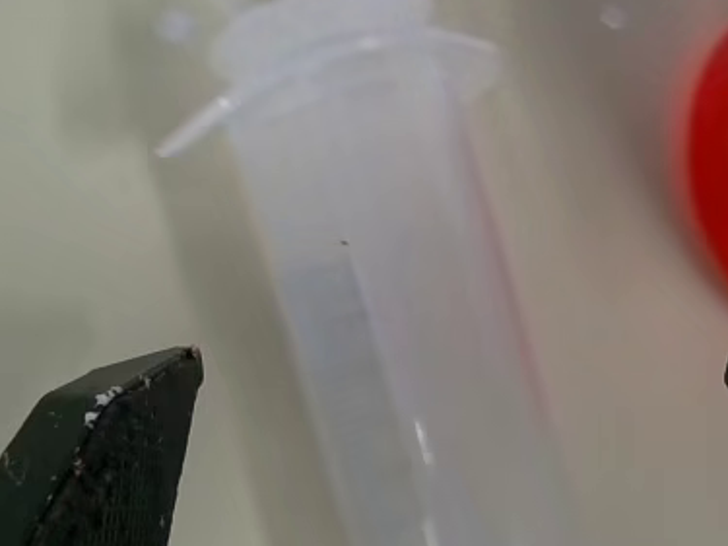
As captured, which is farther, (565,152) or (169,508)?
(565,152)

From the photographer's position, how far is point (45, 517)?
0.061 meters

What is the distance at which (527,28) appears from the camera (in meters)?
0.149

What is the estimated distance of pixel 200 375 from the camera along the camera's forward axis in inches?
4.03

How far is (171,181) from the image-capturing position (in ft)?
0.410

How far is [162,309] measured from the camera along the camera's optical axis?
0.399ft

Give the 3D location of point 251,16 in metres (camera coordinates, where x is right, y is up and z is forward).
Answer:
(-0.018, 0.040, 0.123)

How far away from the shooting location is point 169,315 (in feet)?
0.399

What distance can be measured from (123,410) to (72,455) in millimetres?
10

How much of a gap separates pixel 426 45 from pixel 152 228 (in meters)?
0.053

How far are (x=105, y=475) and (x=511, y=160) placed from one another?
95 millimetres

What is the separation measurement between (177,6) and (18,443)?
0.084 meters

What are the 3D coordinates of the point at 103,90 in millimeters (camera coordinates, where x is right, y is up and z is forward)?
(-42, 29, 126)

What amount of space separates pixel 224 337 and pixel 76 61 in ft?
0.165

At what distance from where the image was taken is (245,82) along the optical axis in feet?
0.400

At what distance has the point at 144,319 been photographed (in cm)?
12.1

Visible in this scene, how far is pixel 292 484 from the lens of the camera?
0.401 ft

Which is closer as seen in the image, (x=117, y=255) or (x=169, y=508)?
(x=169, y=508)

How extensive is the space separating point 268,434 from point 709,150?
0.338 ft

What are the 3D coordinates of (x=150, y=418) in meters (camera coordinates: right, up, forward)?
(-0.023, -0.016, 0.083)
